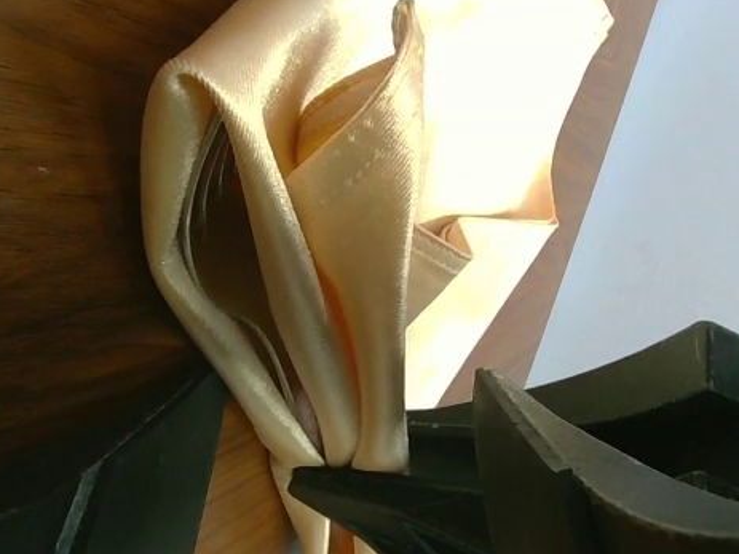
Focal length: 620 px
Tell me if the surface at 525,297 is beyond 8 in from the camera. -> yes
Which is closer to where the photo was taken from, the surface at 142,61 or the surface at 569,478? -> the surface at 569,478
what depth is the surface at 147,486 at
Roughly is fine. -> 4 in
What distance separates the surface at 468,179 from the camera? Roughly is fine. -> 9 in
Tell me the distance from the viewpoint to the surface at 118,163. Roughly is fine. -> 4 in
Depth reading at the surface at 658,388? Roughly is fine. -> 6 in
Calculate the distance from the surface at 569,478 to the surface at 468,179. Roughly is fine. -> 7 in
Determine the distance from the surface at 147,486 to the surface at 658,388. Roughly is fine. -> 4 in
